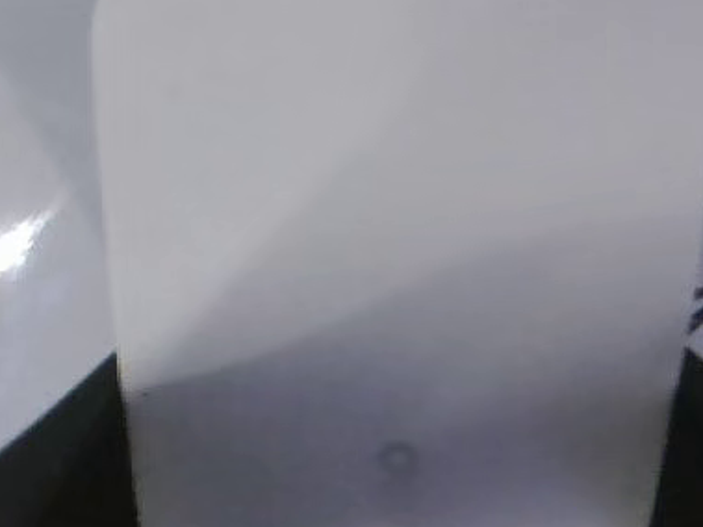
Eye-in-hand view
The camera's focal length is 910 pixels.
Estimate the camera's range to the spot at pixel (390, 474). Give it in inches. 4.3 in
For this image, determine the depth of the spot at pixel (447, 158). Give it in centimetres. 9.1 cm
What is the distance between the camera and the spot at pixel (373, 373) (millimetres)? 103 mm
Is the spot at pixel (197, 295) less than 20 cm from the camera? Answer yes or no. yes
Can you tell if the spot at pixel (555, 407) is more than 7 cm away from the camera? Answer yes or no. yes
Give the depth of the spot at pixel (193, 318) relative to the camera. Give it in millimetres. 101 mm
